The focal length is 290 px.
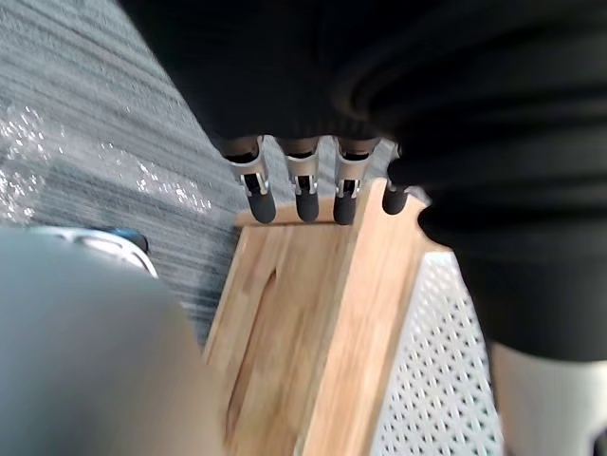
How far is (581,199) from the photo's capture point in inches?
1.99

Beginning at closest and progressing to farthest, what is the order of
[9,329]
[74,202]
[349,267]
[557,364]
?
[557,364], [9,329], [349,267], [74,202]

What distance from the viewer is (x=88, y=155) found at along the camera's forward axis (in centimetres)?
53.5

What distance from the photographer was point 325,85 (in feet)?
0.22

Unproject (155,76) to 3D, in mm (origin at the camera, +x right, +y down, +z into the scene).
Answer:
(-322, -330, 592)

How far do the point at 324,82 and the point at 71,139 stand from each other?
0.65 meters

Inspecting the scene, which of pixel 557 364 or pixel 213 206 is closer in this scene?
pixel 557 364

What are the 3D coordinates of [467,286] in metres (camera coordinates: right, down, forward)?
(0.039, 0.012, 0.072)

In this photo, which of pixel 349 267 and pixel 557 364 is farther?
pixel 349 267

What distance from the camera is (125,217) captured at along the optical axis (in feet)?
1.85

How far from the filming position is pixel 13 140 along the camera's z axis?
0.49 metres

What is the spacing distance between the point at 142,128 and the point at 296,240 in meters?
0.41

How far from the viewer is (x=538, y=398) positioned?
0.215ft

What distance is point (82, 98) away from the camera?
533 millimetres

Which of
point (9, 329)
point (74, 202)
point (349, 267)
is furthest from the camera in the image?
point (74, 202)

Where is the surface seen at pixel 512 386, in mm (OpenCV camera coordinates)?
(49, 36, 70)

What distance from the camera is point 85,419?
4.44 inches

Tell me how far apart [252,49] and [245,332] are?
1.584ft

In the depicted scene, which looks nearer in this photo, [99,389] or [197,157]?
[99,389]

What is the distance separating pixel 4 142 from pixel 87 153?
4.67 inches

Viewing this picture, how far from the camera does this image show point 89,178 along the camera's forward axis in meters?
0.54

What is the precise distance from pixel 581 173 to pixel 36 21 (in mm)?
796

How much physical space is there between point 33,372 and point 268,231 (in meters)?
0.41
